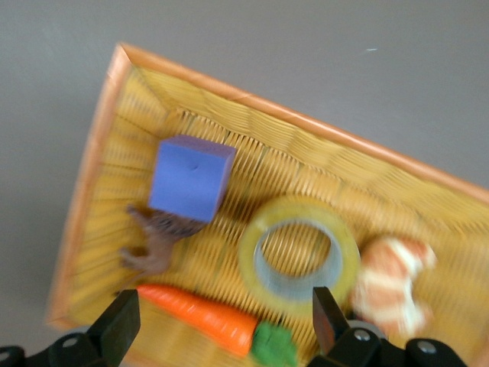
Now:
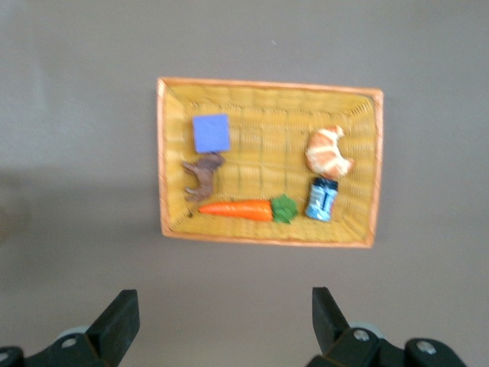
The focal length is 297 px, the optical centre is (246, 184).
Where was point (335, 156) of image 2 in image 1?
[402, 301]
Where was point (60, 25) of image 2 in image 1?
out of view
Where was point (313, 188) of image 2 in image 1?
hidden
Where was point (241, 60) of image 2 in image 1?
[295, 59]
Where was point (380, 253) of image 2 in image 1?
out of view
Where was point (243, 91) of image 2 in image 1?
[275, 123]
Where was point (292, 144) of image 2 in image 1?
[329, 240]
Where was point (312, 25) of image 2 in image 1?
[451, 40]
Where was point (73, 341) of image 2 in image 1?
on the gripper
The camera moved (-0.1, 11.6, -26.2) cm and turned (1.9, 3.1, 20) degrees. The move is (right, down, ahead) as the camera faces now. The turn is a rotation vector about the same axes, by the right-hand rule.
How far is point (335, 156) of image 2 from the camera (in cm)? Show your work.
Match in image 1: (402, 301)
Lens distortion: small
Without the rotation = (402, 301) rotated by (-1.9, -3.1, -20) degrees = (415, 252)
Parallax in y = 252 - 156 = 96 px
Pixels from centre = 252 - 184 = 68 px
Depth = (focal length * move down - pixels from centre * move ahead) / parallax = (297 * 11.6 - 68 * (-26.2)) / 96 = (3445.2 - (-1781.6)) / 96 = 5226.8 / 96 = 54.4 cm
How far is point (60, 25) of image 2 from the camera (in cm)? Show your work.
Match in image 1: out of view, so can't triangulate
Estimated depth: about 56.1 cm
